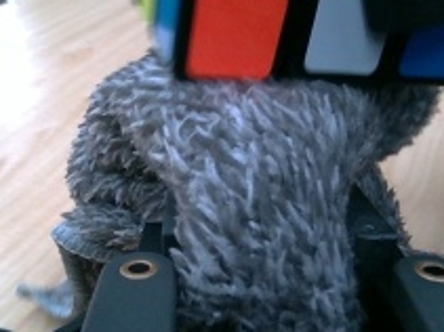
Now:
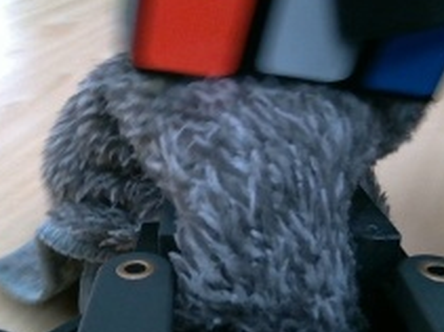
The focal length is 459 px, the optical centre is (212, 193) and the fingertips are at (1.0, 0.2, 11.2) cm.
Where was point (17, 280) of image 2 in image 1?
[59, 302]
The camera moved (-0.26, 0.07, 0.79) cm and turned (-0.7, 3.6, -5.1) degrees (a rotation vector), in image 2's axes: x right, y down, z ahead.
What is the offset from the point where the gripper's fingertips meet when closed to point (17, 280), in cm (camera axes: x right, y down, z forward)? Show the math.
Match in image 1: (59, 302)
Lens distortion: small
With the camera's turn undone = (59, 302) rotated by (0.7, -3.6, 5.1) degrees = (18, 283)
Shift in y = 283 - 280 = 3 px, too small to triangulate
Depth ≈ 18.7 cm
Right of the camera = (x - centre x) * depth / focal length = (17 - 212) * 18.7 / 459 = -7.9 cm
Down from the camera = (y - centre y) * depth / focal length = (280 - 193) * 18.7 / 459 = 3.5 cm
From the fingertips = (right, down, depth) - fingertips = (-7.9, 3.5, 18.7) - (1.0, 0.2, 11.2) = (-8.9, 3.3, 7.5) cm
If I closed now, would that point be between the fingertips? no
